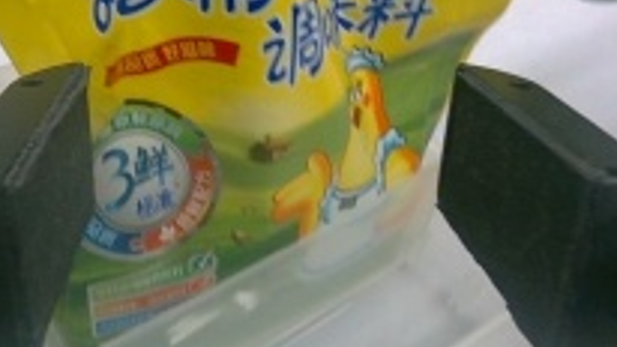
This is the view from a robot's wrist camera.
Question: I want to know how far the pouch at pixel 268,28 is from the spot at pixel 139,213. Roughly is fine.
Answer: about 6 cm

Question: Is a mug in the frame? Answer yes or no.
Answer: no

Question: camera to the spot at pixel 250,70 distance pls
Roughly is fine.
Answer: about 15 cm

